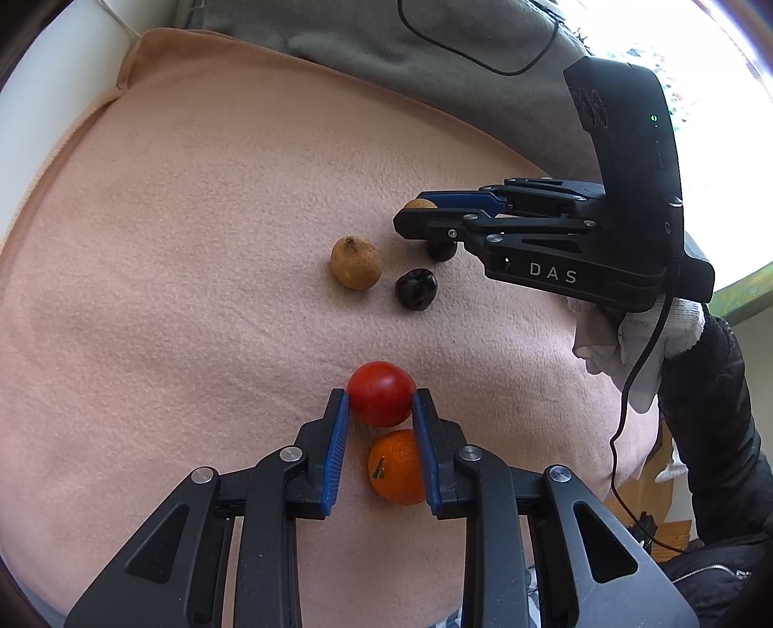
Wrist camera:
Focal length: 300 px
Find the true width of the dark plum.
0.025 m
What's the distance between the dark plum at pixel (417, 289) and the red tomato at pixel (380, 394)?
0.069 m
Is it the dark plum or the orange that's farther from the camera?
the dark plum
